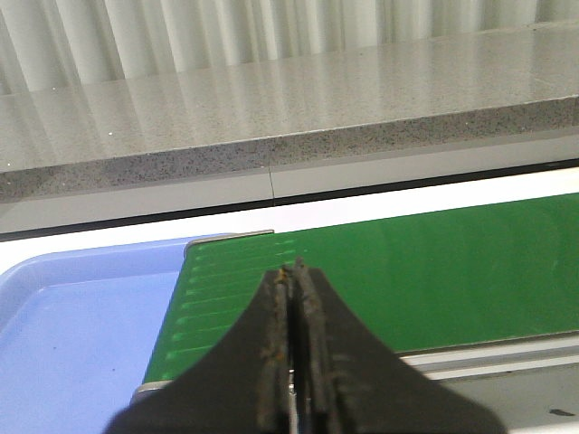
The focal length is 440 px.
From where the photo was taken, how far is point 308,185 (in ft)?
1.910

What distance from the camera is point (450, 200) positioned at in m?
0.525

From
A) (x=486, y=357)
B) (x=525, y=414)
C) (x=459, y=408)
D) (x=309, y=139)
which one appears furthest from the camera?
(x=309, y=139)

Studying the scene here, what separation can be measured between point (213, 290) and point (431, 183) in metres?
0.367

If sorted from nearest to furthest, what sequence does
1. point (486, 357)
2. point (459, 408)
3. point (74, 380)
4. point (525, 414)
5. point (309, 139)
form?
point (459, 408) < point (486, 357) < point (525, 414) < point (74, 380) < point (309, 139)

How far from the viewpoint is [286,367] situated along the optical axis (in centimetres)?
7.6

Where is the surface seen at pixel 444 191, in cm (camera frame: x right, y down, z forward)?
(18.9, -0.7, 54.6)

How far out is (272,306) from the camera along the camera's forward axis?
0.096m

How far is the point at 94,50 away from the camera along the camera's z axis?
0.971m

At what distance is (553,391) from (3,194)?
0.610 metres

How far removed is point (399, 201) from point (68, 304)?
379 millimetres

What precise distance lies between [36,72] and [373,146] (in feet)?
2.672

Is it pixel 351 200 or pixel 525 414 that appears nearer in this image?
pixel 525 414

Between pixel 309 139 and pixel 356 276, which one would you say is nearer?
pixel 356 276

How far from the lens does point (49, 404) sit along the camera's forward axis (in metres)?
0.332

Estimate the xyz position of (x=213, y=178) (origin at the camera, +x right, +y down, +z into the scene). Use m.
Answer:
(-0.098, -0.024, 0.570)

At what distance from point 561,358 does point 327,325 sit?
0.734 feet

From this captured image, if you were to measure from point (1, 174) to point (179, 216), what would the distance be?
8.64 inches

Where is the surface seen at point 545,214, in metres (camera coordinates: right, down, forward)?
(0.201, 0.014, 0.351)

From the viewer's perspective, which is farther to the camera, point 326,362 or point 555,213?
point 555,213

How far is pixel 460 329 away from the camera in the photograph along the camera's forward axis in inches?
10.08

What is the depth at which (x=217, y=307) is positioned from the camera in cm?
30.4

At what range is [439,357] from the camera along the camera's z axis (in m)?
0.241
